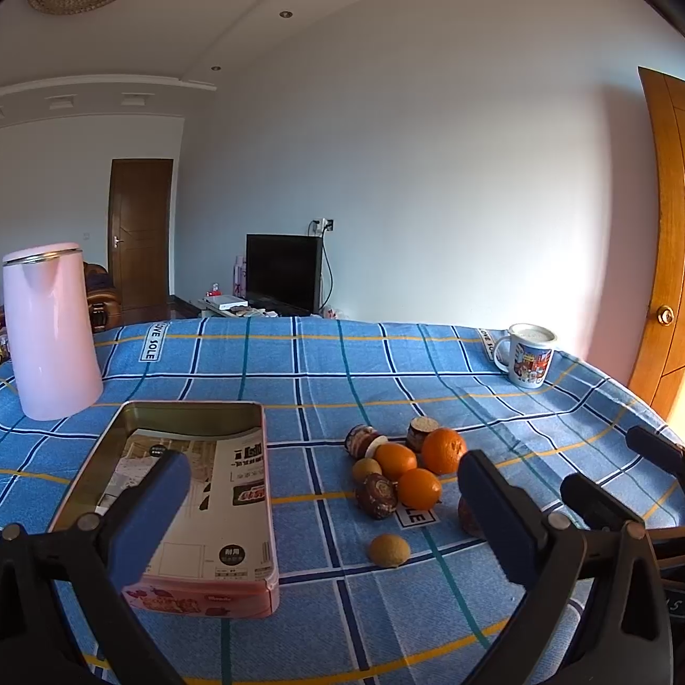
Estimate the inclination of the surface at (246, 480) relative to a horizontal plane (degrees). 9
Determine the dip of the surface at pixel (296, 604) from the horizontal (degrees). 0
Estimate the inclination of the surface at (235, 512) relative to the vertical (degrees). 86
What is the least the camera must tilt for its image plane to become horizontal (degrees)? 71
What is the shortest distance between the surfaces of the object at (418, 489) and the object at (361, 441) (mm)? 45
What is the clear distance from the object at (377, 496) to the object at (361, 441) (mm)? 40
